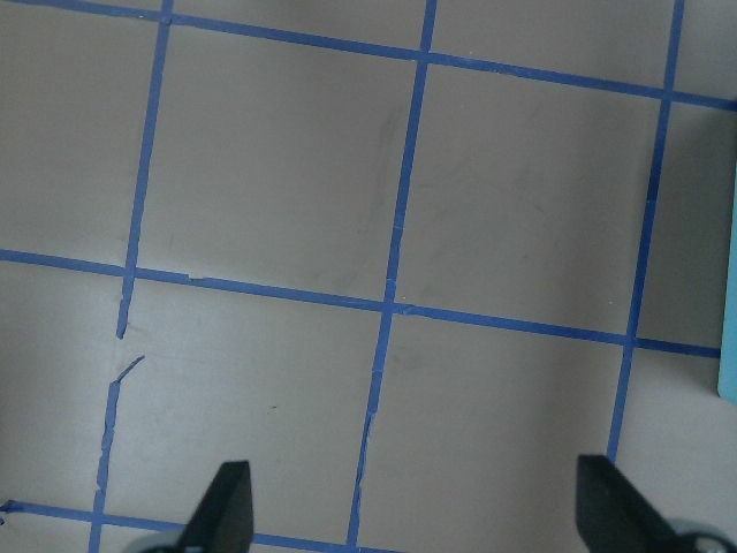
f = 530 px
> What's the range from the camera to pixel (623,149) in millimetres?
approximately 513 mm
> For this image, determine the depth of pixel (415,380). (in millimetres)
approximately 516 mm
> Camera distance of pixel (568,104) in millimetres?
approximately 510 mm
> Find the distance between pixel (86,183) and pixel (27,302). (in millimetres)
approximately 127 mm
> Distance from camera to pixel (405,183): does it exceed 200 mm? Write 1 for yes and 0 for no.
1
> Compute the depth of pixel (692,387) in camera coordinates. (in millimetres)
approximately 524 mm
